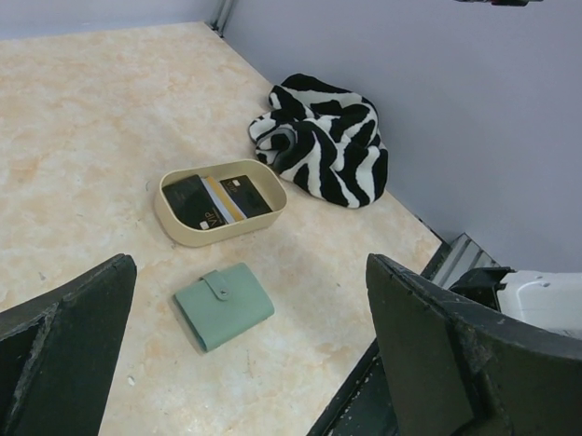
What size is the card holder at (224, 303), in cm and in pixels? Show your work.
Actual span ≈ 7.9 cm
Edge pixels: (207, 275), (241, 333)
Span in pixels = √((241 - 207)² + (333 - 275)²) = 67 px
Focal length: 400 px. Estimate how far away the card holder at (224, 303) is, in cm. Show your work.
Depth = focal length × actual span / span in pixels = 400 × 7.9 / 67 = 47.2 cm
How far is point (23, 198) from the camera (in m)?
0.470
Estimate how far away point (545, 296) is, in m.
0.431
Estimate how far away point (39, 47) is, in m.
0.641
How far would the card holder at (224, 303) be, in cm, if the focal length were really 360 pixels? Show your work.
Depth = focal length × actual span / span in pixels = 360 × 7.9 / 67 = 42.4 cm
